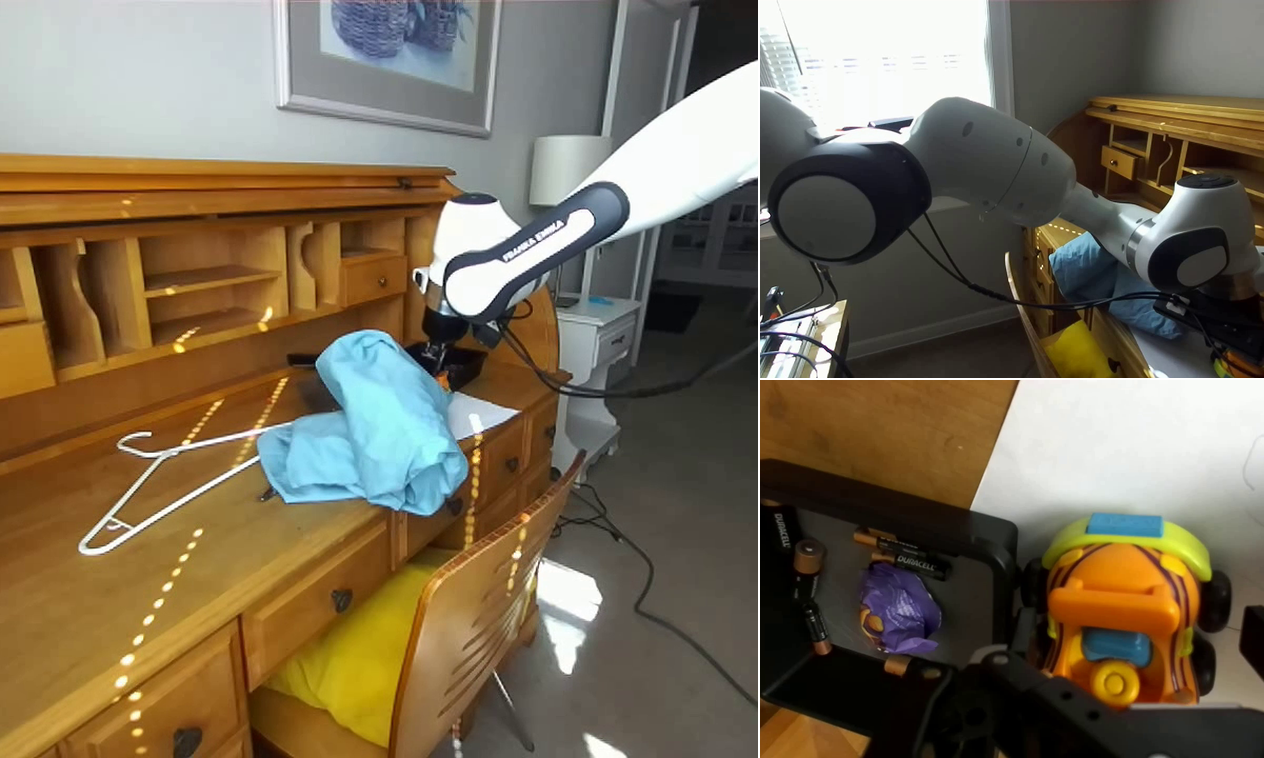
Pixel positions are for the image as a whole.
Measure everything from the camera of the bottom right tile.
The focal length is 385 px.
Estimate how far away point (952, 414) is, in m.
0.175
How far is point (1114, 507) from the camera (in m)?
0.179
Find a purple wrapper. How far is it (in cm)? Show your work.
Pixel: (899, 606)
Opposite edges: (898, 654), (903, 569)
Apparent size = √((903 - 898)² + (654 - 569)²) = 85 px
Actual size ≈ 4.8 cm
Distance from the camera = focal length · actual size / apparent size = 385 · 4.8 / 85 = 21.7 cm
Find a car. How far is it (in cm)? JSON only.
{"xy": [1122, 585], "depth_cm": 14.5}
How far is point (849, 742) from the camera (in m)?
0.337
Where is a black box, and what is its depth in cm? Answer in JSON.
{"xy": [966, 606], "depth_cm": 23.7}
